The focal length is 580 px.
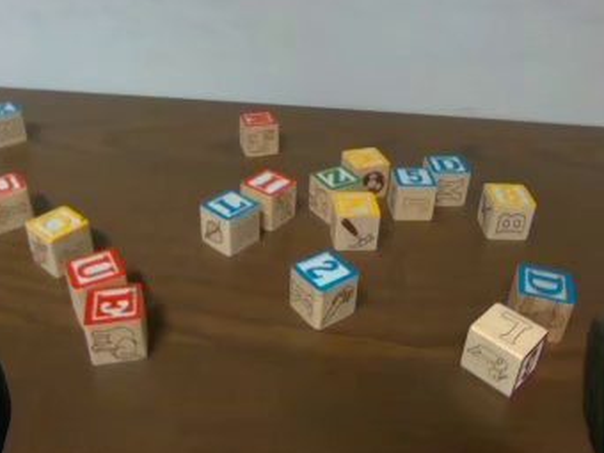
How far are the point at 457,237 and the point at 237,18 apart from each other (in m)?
0.315

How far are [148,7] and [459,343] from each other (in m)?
0.446

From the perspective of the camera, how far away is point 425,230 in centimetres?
43.3

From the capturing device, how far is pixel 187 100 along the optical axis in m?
0.621

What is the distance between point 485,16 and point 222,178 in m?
0.299

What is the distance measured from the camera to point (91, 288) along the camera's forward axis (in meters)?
0.320

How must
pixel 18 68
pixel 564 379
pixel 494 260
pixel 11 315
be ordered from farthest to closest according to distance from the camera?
pixel 18 68
pixel 494 260
pixel 11 315
pixel 564 379

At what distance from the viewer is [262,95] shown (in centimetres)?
61.3

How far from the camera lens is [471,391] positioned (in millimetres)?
312

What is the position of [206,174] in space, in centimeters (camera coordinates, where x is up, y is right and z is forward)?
(4.4, -8.1, 48.9)

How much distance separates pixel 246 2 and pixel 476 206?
300mm

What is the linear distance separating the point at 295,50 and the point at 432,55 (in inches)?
5.44

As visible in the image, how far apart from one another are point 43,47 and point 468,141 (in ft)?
1.497

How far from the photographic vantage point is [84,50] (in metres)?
0.604

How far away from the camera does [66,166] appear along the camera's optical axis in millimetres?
492

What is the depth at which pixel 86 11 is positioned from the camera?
0.580 m

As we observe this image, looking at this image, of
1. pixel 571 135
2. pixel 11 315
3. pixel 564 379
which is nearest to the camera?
pixel 564 379

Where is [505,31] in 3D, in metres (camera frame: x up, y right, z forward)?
(0.190, 0.198, 0.553)

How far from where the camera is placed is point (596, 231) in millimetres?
440

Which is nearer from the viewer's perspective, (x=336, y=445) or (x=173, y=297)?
(x=336, y=445)

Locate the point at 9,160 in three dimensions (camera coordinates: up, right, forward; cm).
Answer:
(5.8, -25.7, 49.7)

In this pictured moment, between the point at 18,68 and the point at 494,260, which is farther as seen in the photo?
the point at 18,68

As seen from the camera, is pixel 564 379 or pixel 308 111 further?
pixel 308 111
